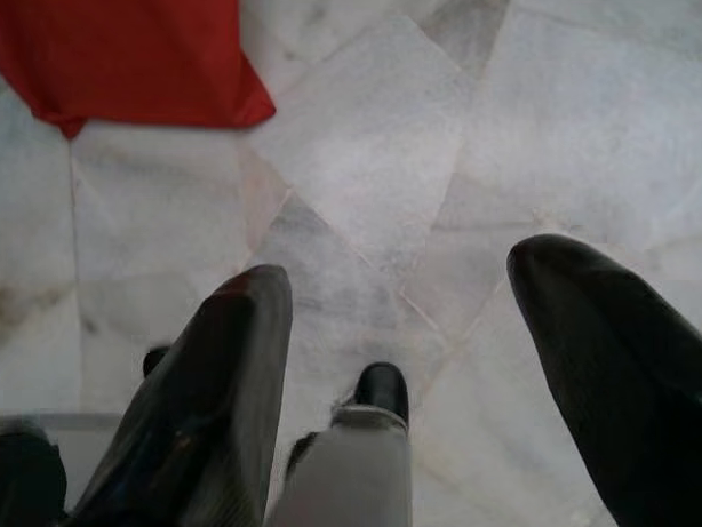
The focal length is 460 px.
[request] Estimate how far from the lens the spot at (680, 287) is.
[reply] 623 millimeters
[request] The spot at (509, 516) — depth?
[reply] 637 millimeters
[request] what depth is the spot at (142, 285) at
[reply] 697 millimeters
[request] Range to the spot at (481, 184)?
[reply] 644 millimeters
[request] Is the spot at (288, 6) less than 1500 millimeters away from where the picture was taken?
[reply] Yes
[request] What is the depth value of the spot at (441, 262)?
[reply] 648 millimeters
